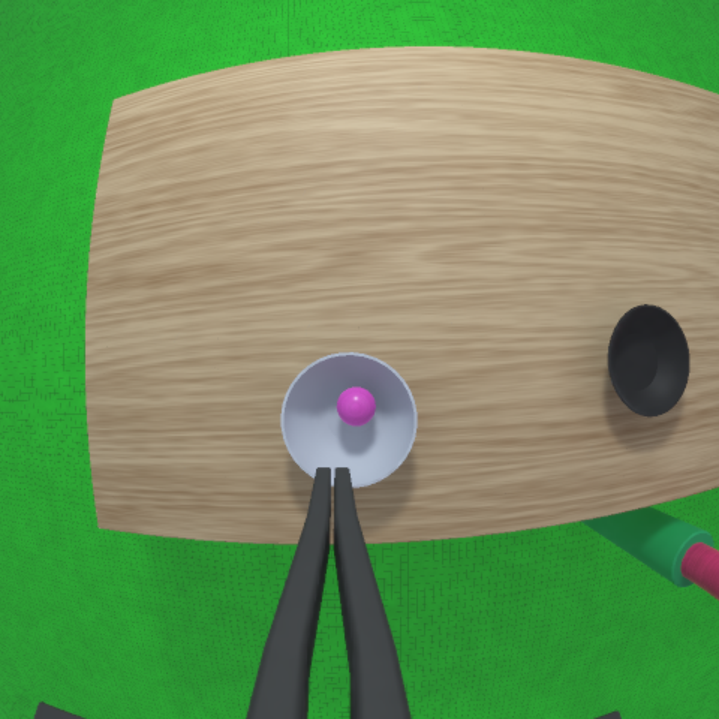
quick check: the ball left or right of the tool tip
right
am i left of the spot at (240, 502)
no
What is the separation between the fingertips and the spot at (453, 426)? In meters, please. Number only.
0.358
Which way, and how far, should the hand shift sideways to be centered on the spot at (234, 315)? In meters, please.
left: 0.124
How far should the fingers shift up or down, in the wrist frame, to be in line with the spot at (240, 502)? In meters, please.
down: 0.281
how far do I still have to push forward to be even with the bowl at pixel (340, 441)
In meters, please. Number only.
0.273
